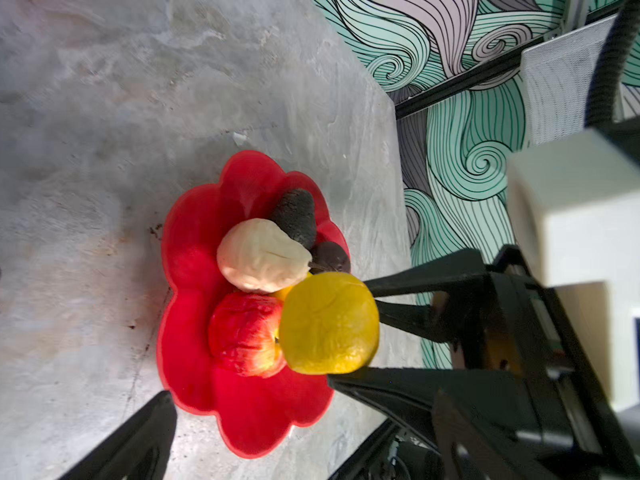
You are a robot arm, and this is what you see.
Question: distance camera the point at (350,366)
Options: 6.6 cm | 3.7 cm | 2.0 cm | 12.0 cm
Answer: 12.0 cm

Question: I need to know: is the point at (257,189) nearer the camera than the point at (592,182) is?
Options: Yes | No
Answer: No

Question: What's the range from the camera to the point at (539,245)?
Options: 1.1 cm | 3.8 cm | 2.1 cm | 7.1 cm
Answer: 7.1 cm

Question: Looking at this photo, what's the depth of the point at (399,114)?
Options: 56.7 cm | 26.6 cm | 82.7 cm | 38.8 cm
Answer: 82.7 cm

